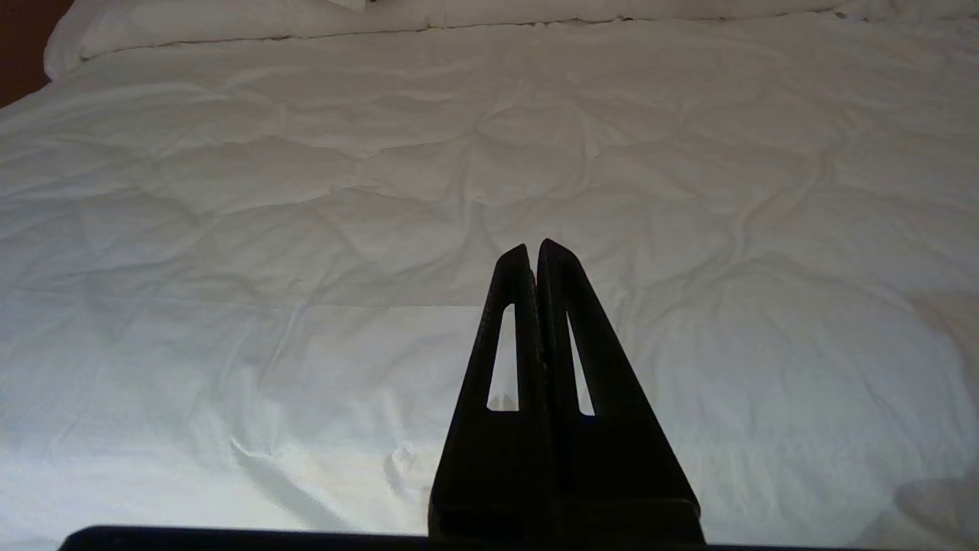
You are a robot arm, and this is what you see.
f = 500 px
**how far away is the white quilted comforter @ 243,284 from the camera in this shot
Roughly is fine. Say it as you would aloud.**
Forty-eight centimetres

